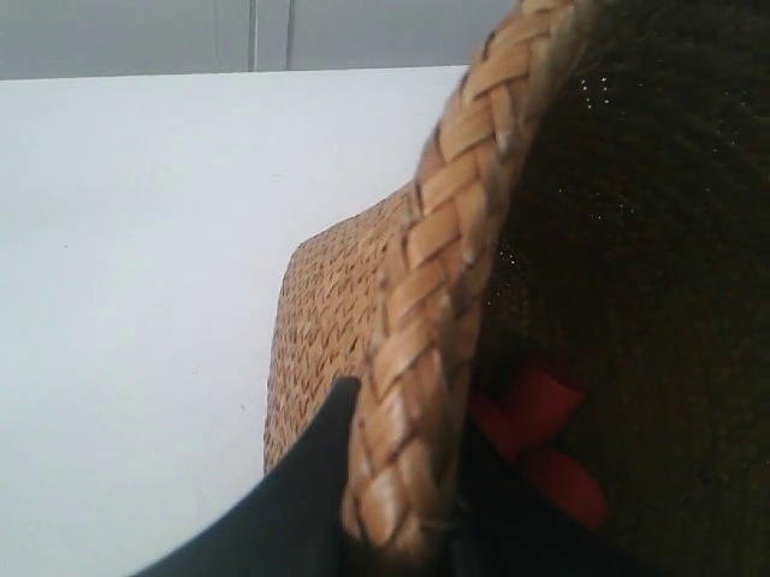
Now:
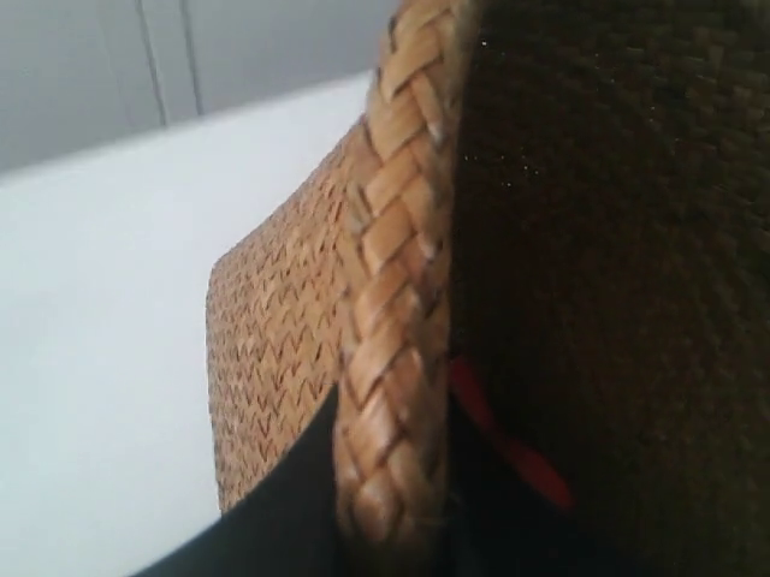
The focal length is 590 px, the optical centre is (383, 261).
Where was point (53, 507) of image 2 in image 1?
[93, 403]
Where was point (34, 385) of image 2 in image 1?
[99, 276]
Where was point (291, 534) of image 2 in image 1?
on the gripper
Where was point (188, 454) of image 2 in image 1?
[239, 385]
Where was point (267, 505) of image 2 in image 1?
on the gripper
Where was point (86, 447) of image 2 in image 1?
[138, 351]
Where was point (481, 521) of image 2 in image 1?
on the gripper
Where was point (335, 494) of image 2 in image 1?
on the gripper
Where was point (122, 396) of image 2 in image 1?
[184, 309]
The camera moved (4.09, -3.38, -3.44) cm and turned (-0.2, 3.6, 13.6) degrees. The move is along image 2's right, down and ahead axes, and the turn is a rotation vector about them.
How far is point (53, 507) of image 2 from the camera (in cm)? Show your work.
Same point in image 1: (93, 403)
Lens distortion: small
Without the rotation = (93, 403) rotated by (0.2, -3.6, -13.6) degrees = (89, 476)
Disparity in x = 89 − 53 = 36 px
Pixels from centre = 89 − 383 = -294 px
Depth = (focal length × move right − pixels from centre × move ahead) ÷ disparity = (590 × 4.09 − (-294) × (-3.44)) ÷ 36 = (2413.1 − 1011.36) ÷ 36 = 1401.74 ÷ 36 = 38.9 cm
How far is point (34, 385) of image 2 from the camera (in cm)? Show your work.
Same point in image 1: (99, 276)
Lens distortion: small
Without the rotation = (99, 276) rotated by (0.2, -3.6, -13.6) degrees = (64, 347)
Disparity in y = 347 − 385 = -38 px
Pixels from centre = 347 − 261 = 86 px
Depth = (focal length × move down − pixels from centre × move ahead) ÷ disparity = (590 × (-3.38) − 86 × (-3.44)) ÷ (-38) = (-1994.2 − (-295.84)) ÷ (-38) = -1698.36 ÷ (-38) = 44.7 cm
